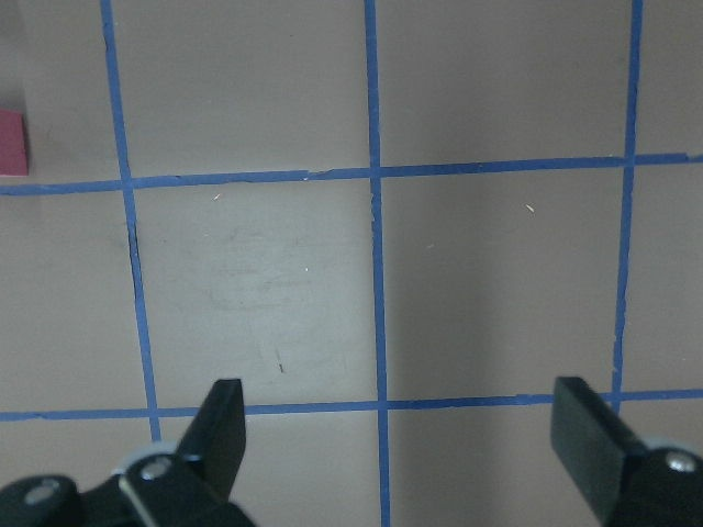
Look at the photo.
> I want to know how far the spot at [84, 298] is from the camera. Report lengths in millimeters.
About 514mm.
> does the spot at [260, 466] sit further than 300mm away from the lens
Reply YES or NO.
YES
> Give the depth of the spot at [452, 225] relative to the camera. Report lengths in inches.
Depth: 19.5in.
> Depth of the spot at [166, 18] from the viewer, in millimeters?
The camera is 466mm from the spot at [166, 18].
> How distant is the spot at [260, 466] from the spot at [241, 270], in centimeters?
It comes to 21.1cm.
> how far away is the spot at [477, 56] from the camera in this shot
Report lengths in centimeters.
It's roughly 46.8cm from the lens.
